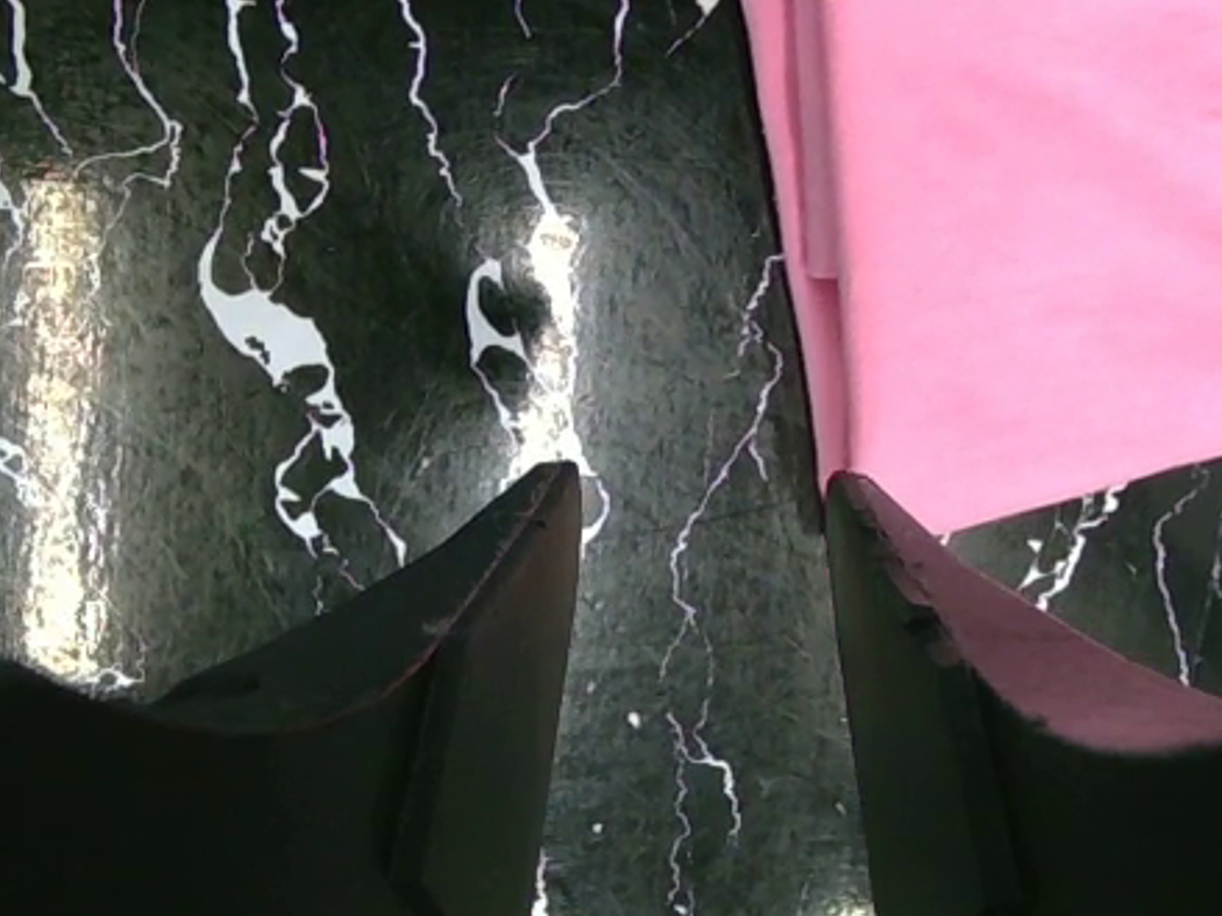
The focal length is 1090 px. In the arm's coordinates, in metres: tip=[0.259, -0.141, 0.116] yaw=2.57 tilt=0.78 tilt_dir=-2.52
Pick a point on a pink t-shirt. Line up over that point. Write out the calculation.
Pink t-shirt: at (1159, 68)
Spot straight below the gripper: (549, 369)
Error right in the image ≈ 0.145 m
Error up in the image ≈ 0.072 m
Image right, in the arm's axes = (cos(yaw), sin(yaw)) = (cos(2.57), sin(2.57)) = (-0.841, 0.541)
Image up, in the arm's axes = (-sin(yaw), cos(yaw)) = (-0.541, -0.841)
Move = error right * image right + error up * image up = 0.145 * (-0.841, 0.541) + 0.072 * (-0.541, -0.841) = (-0.161, 0.018) m
New position = tip + move = (0.259, -0.141) + (-0.161, 0.018) = (0.098, -0.123) m
Length of the move = sqrt((-0.161)^2 + 0.018^2) = 0.162 m
Lined up already (within 0.02 m)? 0.162 >= 0.02, so no
